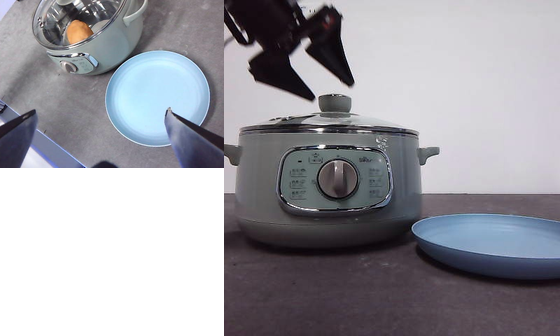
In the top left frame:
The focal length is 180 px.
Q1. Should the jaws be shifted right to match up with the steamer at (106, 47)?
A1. yes

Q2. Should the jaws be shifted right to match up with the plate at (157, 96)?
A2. yes

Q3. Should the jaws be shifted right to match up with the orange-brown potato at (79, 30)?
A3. no

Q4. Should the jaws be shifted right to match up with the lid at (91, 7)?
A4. no

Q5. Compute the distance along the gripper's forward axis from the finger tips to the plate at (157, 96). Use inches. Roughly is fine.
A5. I'd say 9 in.

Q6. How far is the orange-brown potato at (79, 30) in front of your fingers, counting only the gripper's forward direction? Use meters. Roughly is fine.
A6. Roughly 0.31 m ahead of the tips.

